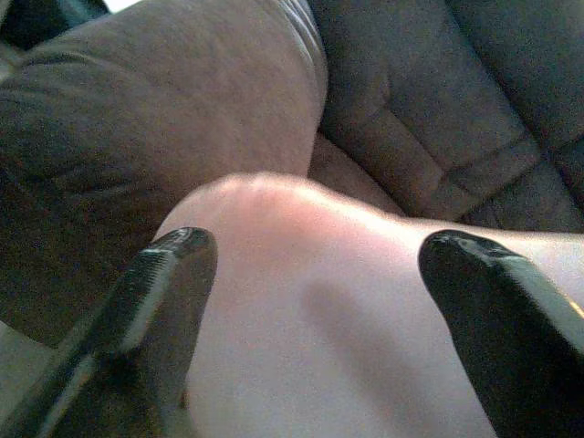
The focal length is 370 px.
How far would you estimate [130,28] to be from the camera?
283 mm

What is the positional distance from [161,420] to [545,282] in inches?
2.92

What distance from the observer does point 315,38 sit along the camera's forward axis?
0.612 meters

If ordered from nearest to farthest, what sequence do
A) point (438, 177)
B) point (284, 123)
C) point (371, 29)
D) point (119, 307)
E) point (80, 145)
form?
point (119, 307), point (80, 145), point (284, 123), point (371, 29), point (438, 177)

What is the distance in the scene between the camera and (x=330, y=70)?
0.672 meters

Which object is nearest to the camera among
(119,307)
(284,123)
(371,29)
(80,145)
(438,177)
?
(119,307)

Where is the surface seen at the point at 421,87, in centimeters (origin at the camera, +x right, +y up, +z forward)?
(23.9, 25.1, 70.6)

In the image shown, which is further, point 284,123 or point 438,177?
point 438,177

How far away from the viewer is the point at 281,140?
380 mm

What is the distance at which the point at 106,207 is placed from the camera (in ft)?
0.827

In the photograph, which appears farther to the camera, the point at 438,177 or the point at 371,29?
the point at 438,177

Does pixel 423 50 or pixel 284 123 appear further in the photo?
pixel 423 50

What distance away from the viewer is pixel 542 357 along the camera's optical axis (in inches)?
2.36

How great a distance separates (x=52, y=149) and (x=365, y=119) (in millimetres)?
592

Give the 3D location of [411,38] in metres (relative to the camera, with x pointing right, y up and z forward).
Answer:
(0.206, 0.323, 0.662)

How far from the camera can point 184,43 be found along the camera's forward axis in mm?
305

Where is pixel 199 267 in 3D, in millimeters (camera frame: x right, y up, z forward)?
(-24, -12, 89)

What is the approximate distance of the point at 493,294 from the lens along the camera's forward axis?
72mm

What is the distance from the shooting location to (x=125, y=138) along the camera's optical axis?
0.798 ft

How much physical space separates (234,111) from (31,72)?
144 millimetres

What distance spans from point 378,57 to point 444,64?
0.136m

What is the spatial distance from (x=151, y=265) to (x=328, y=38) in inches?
26.23

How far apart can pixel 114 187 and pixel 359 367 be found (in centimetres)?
20.2
